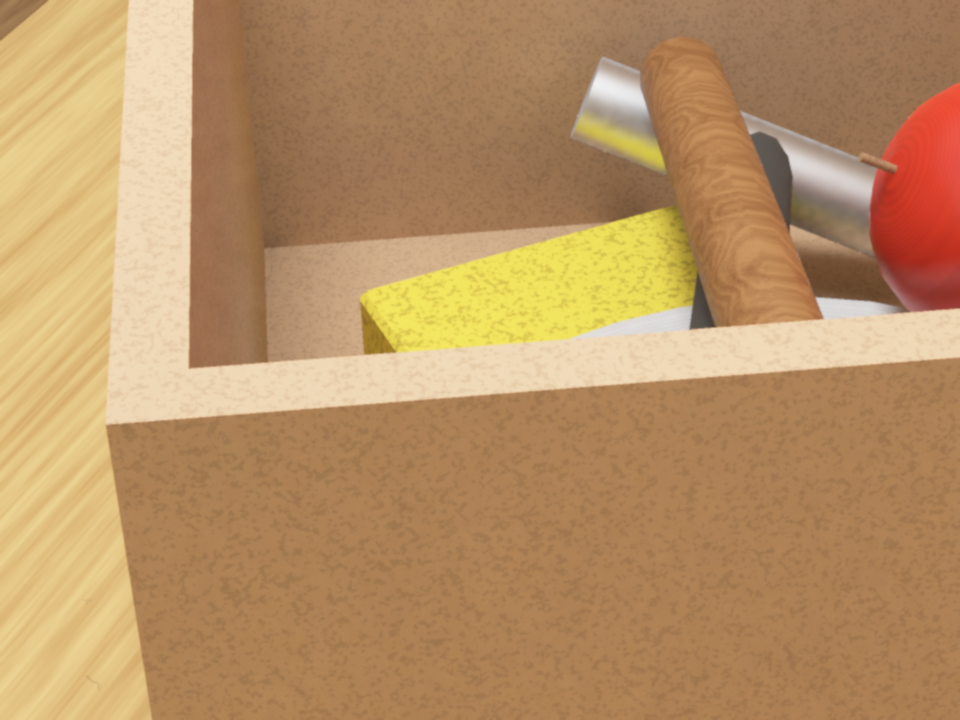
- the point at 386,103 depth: 0.774 m
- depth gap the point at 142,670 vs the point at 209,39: 0.108 m
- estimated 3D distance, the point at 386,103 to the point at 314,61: 0.027 m
